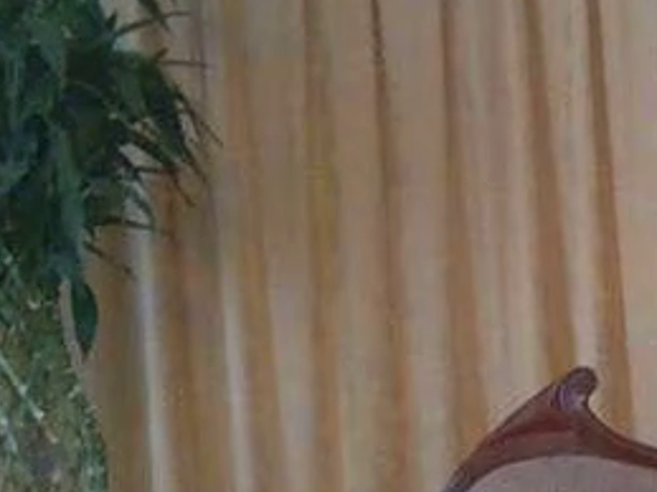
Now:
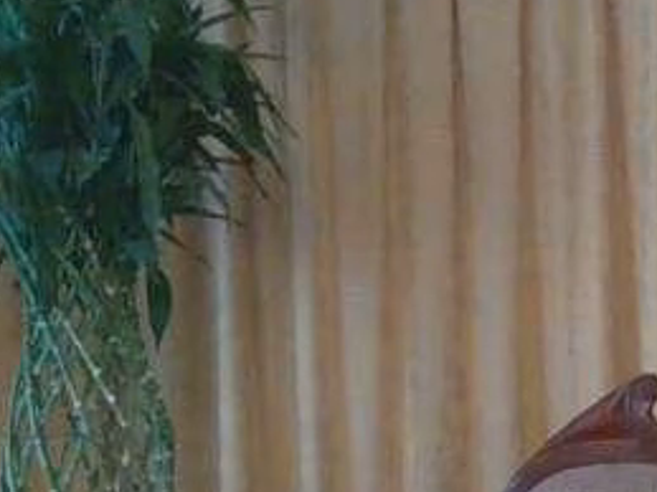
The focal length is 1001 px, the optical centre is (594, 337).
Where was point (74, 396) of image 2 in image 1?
[0, 414]
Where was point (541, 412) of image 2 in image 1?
[477, 409]
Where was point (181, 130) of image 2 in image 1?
[101, 140]
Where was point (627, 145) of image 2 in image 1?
[553, 143]
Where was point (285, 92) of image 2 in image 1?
[205, 98]
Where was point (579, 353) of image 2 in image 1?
[513, 350]
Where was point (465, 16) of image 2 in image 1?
[386, 18]
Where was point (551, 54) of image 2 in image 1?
[474, 54]
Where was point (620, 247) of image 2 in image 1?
[549, 243]
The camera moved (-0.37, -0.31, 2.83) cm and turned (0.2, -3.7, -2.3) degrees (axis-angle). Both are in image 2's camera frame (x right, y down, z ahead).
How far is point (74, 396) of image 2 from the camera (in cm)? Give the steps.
In image 1: (0, 414)
Lens distortion: small
With the camera's turn undone = (0, 414) rotated by (-0.2, 3.7, 2.3) degrees = (82, 393)
Disparity in x = 82 − 74 = 8 px, too small to triangulate
Estimated depth ≈ 175.6 cm
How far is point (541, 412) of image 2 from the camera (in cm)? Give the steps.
In image 1: (477, 409)
Lens distortion: small
With the camera's turn undone = (477, 409) rotated by (-0.2, 3.7, 2.3) degrees = (539, 409)
Disparity in y = 409 − 412 = -3 px, too small to triangulate
Estimated depth ≈ 241.1 cm
